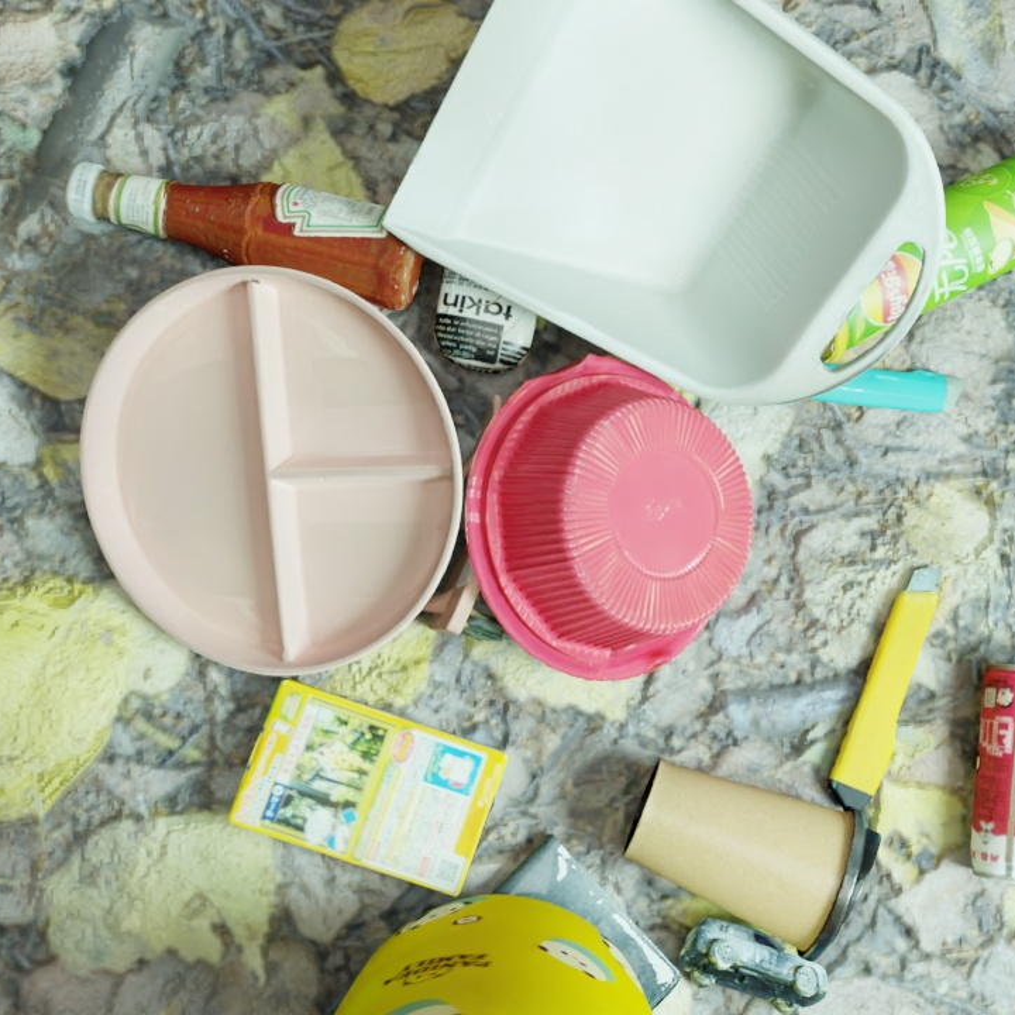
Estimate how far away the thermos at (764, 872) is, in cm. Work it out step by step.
Edge pixels: (645, 790), (851, 896)
Physical span across the view: about 13.7 cm
Apparent span = sqrt((851 - 645)^2 + (896 - 790)^2) = 232 px
Focal length: about 1290 px
Distance = focal length * physical span / apparent span = 1290 * 13.7 / 232 = 76.2 cm
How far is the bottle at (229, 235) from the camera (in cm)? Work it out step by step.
Edge pixels: (73, 167), (421, 269)
Physical span across the view: about 21.7 cm
Apparent span = sqrt((421 - 73)^2 + (269 - 167)^2) = 363 px
Distance = focal length * physical span / apparent span = 1290 * 21.7 / 363 = 77.1 cm
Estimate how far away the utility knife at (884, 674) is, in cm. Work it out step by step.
Edge pixels: (934, 566), (845, 805)
Physical span across the view: about 16.3 cm
Apparent span = sqrt((934 - 845)^2 + (805 - 566)^2) = 255 px
Distance = focal length * physical span / apparent span = 1290 * 16.3 / 255 = 82.5 cm
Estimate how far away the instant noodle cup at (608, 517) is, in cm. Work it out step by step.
Edge pixels: (608, 356), (608, 680)
Physical span across the view: about 18.8 cm
Apparent span = 680 - 356 = 324 px
Distance = focal length * physical span / apparent span = 1290 * 18.8 / 324 = 74.9 cm
